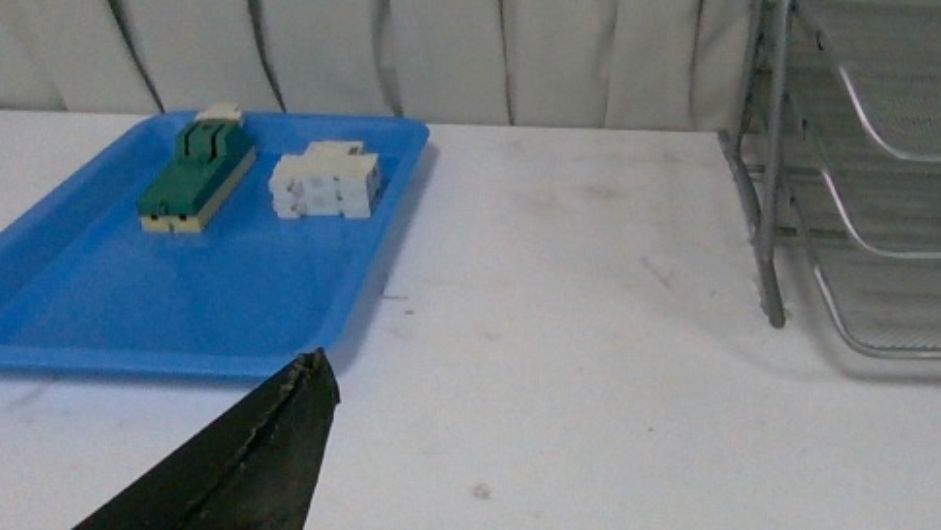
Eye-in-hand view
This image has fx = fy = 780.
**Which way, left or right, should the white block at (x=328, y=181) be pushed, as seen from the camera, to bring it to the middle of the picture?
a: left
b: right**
b

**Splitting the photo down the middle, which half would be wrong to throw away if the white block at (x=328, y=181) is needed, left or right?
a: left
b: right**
a

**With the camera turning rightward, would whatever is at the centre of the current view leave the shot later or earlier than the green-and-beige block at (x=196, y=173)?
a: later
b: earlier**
a

